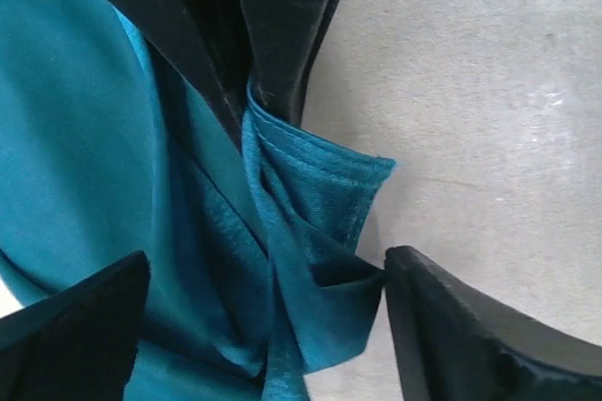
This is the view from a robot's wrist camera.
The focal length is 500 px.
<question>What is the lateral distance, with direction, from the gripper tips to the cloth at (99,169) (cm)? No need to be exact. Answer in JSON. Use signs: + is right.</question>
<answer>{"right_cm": -6}</answer>
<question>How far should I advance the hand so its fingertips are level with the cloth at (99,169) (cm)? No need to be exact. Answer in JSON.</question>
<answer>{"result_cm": 3}</answer>
